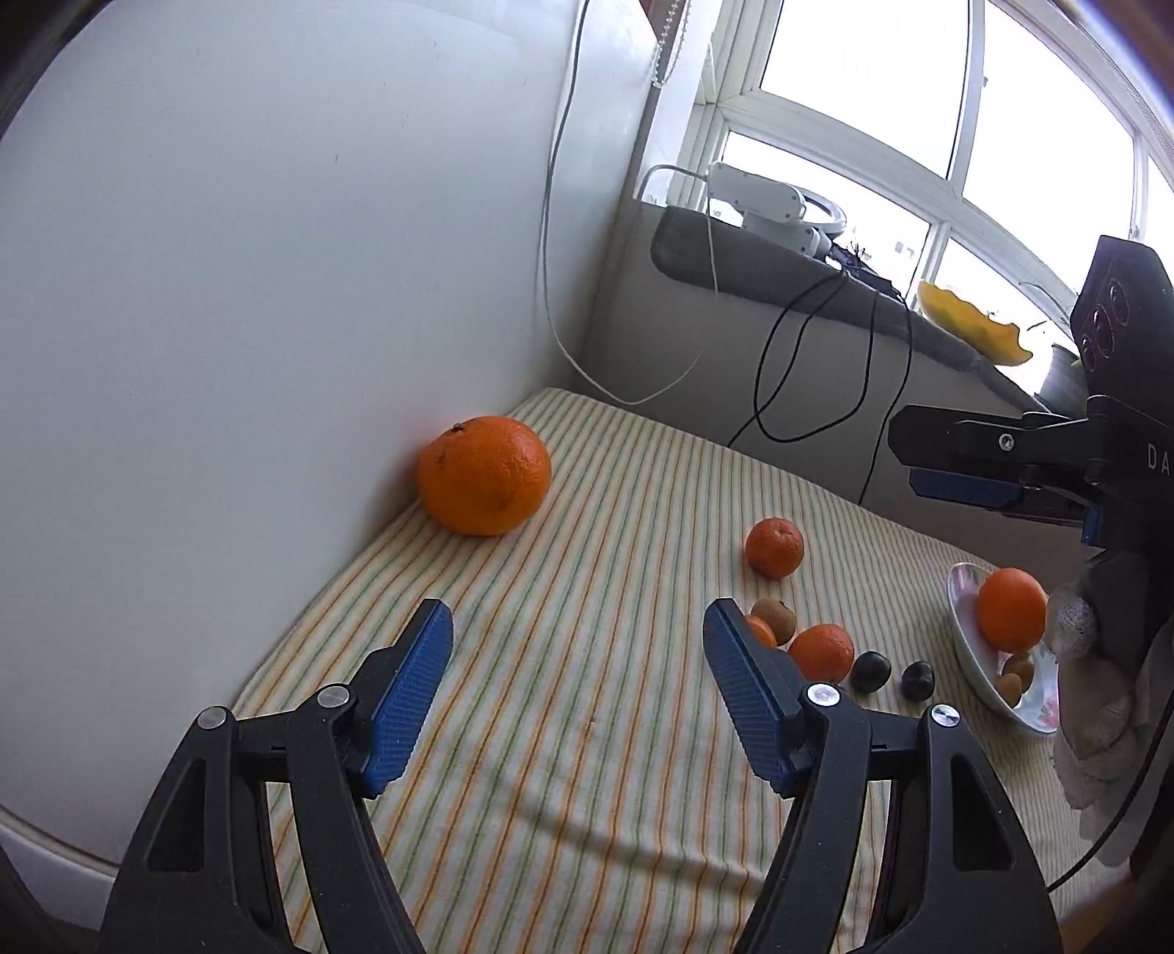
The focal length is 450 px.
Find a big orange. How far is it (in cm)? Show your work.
Position in the image: (485, 474)
Opposite edges: (427, 515), (540, 440)
Size in the image = √((540 − 427)² + (515 − 440)²) = 136 px
Real size ≈ 7.0 cm
Depth = focal length × real size / size in the image = 450 × 7.0 / 136 = 23.2 cm
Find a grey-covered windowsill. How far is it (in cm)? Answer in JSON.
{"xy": [808, 272], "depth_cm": 40.1}
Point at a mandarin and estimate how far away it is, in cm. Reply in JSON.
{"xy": [775, 547], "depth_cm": 25.0}
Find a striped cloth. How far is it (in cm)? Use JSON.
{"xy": [588, 734], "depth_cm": 15.8}
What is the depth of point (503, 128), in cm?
17.3
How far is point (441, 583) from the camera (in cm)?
20.5
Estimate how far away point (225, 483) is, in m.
0.112
